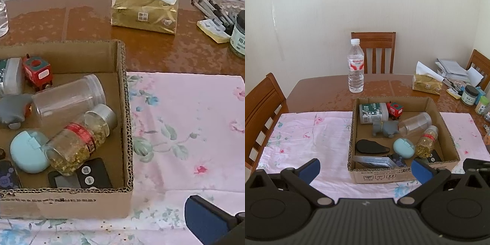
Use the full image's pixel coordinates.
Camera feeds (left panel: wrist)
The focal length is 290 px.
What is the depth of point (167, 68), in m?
0.483
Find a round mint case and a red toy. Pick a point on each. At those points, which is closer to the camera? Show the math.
Round mint case: at (29, 152), depth ≈ 34.2 cm
Red toy: at (36, 72), depth ≈ 39.7 cm
Depths: 34.2 < 39.7
Closer to the camera: round mint case
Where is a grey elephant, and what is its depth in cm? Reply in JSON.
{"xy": [5, 109], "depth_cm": 36.2}
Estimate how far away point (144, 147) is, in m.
0.384
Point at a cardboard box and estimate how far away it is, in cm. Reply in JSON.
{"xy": [21, 205], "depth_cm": 28.8}
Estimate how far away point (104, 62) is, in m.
0.446
